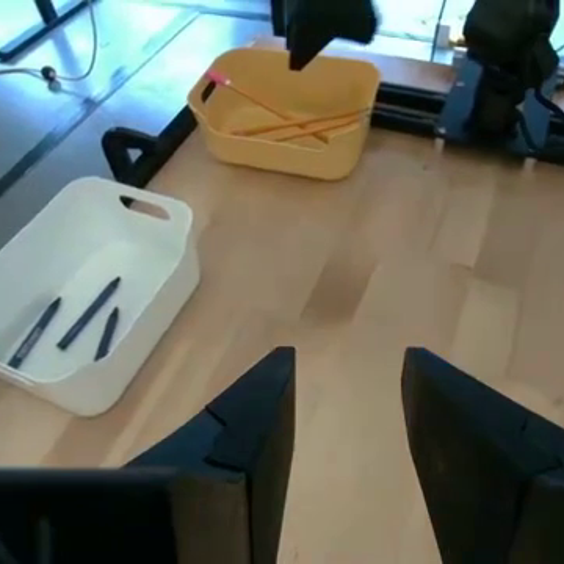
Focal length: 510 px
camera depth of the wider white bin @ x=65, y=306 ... 49 centimeters
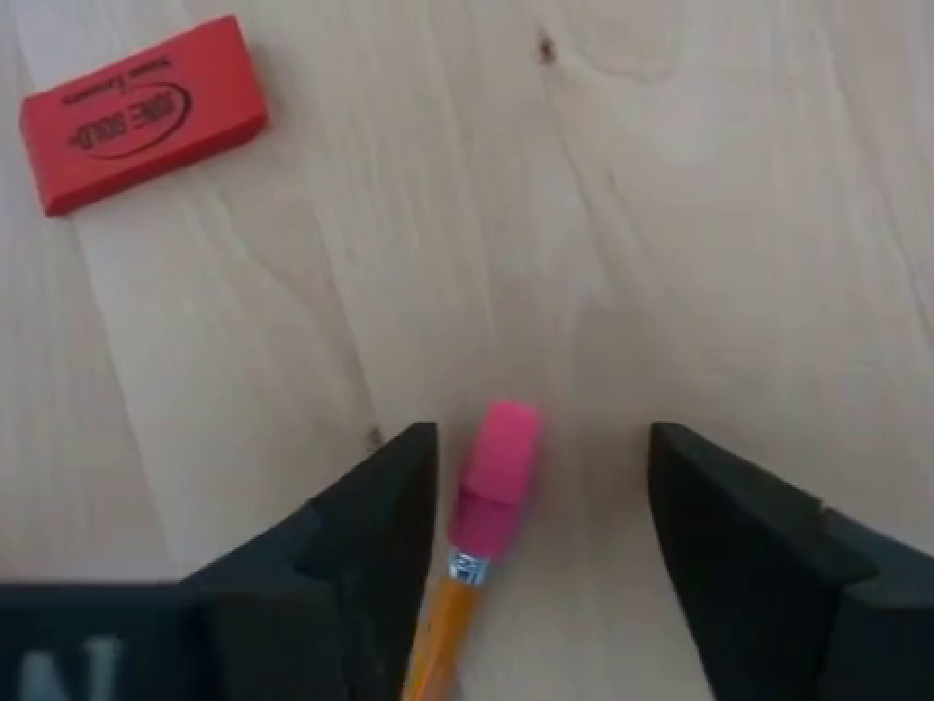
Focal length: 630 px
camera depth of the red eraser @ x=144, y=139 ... 11 centimeters
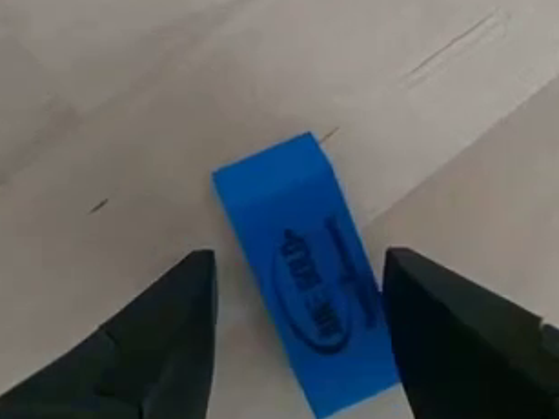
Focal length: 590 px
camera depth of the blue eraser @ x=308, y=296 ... 10 centimeters
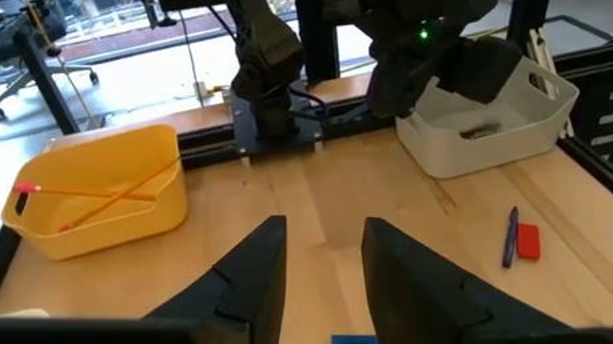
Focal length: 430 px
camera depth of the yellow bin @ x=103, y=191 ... 61 centimeters
